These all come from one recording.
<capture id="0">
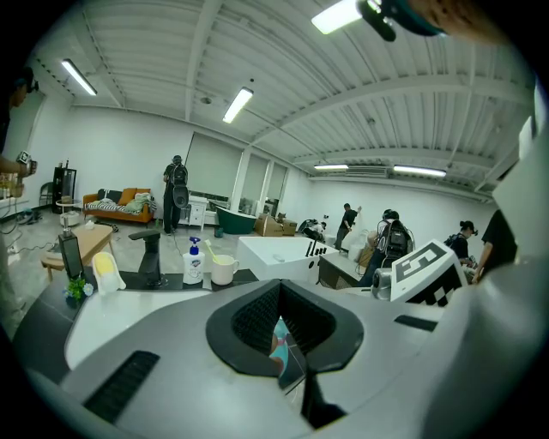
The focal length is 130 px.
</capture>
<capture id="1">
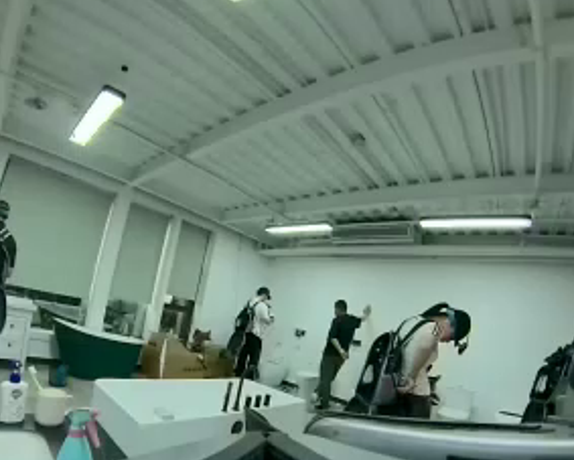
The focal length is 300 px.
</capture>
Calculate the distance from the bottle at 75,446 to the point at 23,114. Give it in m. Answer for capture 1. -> 3.95
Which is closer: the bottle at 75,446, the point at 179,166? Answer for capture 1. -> bottle at 75,446
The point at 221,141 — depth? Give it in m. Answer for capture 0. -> 3.35
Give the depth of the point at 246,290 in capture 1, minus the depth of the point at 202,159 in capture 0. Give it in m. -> 1.92
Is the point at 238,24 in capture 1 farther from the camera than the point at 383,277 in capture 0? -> yep
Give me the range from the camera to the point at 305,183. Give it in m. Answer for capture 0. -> 4.90
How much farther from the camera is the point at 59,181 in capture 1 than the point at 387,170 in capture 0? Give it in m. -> 0.72
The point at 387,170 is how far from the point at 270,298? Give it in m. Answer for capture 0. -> 4.42
